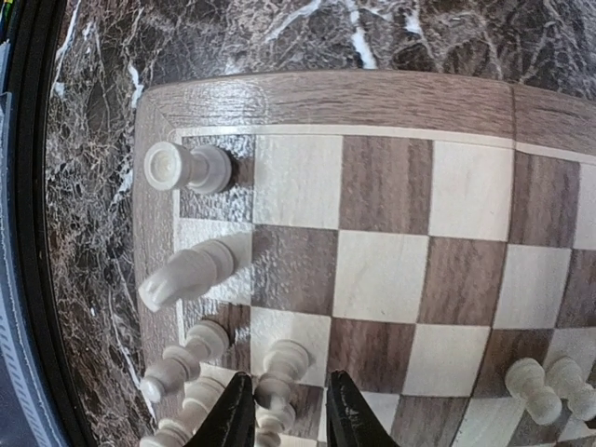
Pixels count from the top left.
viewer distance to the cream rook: 8.3 cm
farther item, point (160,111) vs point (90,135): point (90,135)
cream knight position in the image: (191,270)
